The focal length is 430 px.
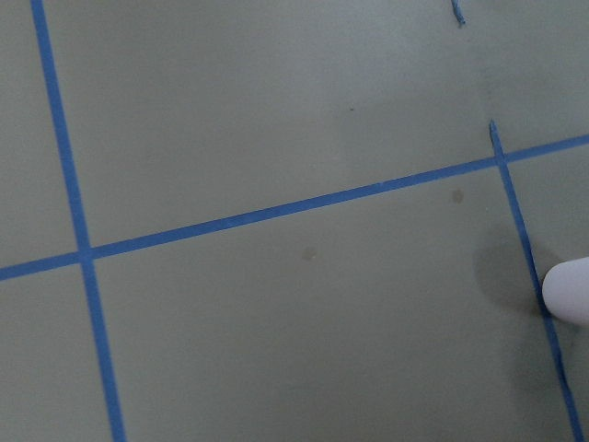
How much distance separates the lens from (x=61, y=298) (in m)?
0.35

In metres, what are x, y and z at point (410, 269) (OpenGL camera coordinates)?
(0.110, -0.043, -0.405)

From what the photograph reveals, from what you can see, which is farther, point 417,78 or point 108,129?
point 417,78

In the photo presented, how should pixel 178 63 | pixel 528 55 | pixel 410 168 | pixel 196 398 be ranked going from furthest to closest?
pixel 528 55 > pixel 410 168 > pixel 178 63 > pixel 196 398

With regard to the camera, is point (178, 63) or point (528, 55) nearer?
point (178, 63)

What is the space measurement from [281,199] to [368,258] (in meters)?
0.10

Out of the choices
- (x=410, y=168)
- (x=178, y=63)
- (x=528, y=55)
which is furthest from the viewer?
(x=528, y=55)

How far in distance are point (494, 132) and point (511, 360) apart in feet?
0.75

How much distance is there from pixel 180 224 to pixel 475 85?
0.33m

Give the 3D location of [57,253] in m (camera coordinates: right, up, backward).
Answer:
(-0.195, -0.025, -0.352)

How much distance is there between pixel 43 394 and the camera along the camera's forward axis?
1.102 ft

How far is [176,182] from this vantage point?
0.38 meters

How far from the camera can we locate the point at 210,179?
15.07 inches

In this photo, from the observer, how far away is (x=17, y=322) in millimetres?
340

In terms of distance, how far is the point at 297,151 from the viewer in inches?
15.79

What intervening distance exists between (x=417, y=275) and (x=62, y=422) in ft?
1.07

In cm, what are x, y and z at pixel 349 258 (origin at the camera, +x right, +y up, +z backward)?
(5.0, -3.2, -39.6)

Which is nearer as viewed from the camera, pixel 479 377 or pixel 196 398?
pixel 196 398

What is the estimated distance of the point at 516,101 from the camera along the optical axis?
0.45m

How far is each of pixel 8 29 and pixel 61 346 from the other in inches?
10.85

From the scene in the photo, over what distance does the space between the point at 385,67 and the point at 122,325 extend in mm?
343

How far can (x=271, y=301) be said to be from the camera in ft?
1.24

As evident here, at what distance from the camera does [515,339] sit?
415 millimetres
